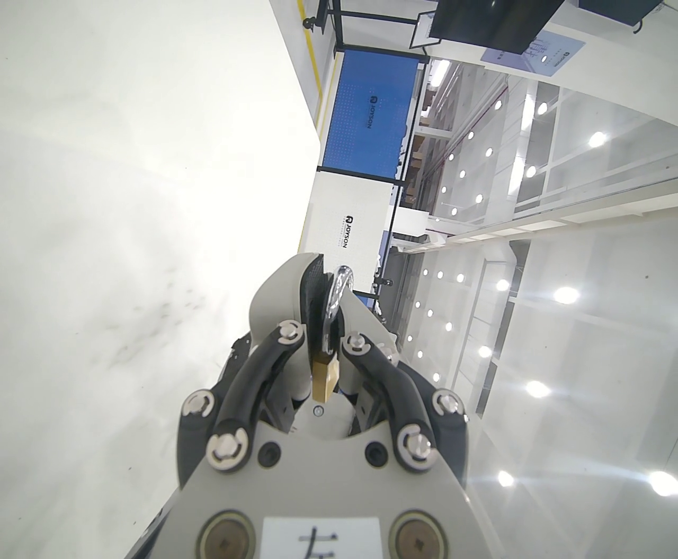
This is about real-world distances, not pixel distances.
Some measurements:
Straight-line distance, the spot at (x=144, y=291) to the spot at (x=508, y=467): 6700 mm.
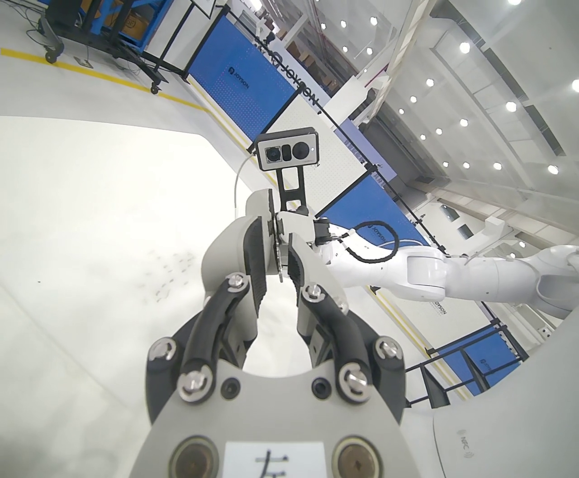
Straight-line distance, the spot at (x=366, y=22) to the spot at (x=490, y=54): 2572 mm.
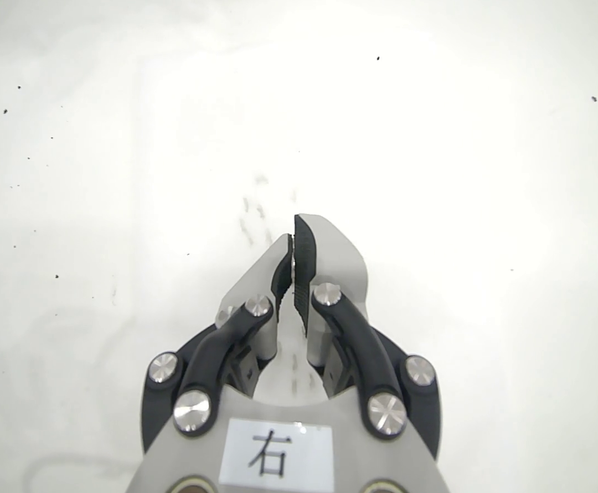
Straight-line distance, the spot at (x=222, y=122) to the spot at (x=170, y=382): 146 mm.
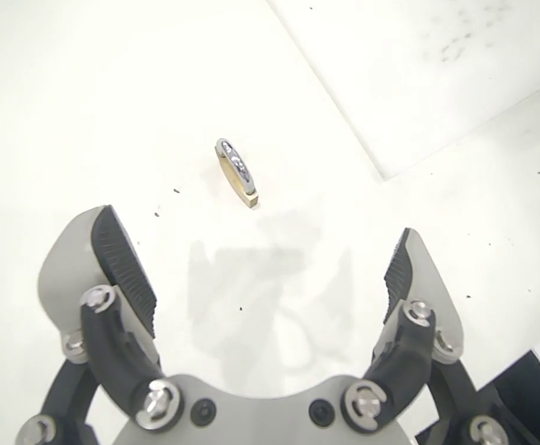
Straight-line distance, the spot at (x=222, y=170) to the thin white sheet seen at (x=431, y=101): 189 mm.
